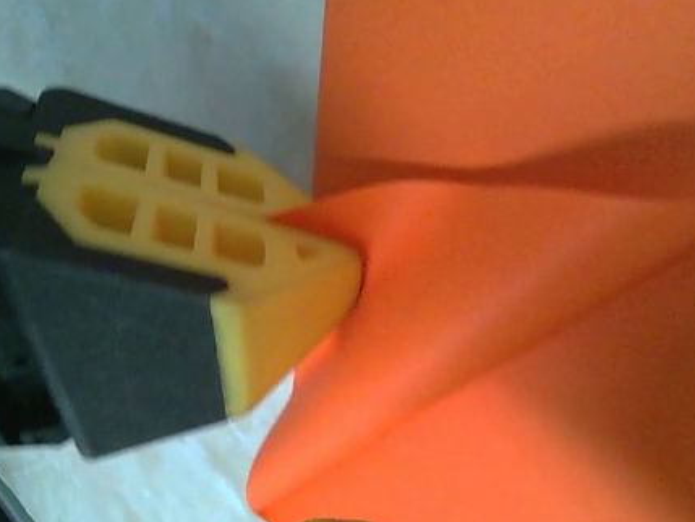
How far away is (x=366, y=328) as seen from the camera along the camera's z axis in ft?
0.431

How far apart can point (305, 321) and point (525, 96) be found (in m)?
0.057

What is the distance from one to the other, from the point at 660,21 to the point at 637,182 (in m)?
0.023

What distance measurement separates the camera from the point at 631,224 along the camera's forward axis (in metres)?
0.090

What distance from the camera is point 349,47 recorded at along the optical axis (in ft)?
0.451

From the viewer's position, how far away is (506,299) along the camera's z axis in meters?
0.103

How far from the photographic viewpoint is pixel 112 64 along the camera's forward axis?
0.210 m

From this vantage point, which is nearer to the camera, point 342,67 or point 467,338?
point 467,338

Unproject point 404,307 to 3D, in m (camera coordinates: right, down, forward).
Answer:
(0.011, 0.009, 0.123)

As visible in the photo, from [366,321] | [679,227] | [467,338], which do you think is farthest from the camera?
[366,321]

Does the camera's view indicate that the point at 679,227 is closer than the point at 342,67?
Yes

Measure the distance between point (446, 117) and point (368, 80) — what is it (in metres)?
0.021

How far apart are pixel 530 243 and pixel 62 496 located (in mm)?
274

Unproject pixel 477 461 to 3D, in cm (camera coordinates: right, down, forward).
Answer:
(2.5, 3.9, 12.3)

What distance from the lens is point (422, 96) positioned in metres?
0.126

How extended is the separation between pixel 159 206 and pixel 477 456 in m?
0.077

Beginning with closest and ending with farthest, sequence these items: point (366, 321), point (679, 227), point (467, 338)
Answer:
1. point (679, 227)
2. point (467, 338)
3. point (366, 321)

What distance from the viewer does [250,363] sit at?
0.117 meters

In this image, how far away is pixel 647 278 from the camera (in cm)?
9.7

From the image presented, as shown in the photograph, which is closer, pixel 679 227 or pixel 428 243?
pixel 679 227

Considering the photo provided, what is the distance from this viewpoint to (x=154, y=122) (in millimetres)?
136

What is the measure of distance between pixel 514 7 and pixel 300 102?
5.5 cm

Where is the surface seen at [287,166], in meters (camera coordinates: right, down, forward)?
(-0.014, -0.022, 0.155)
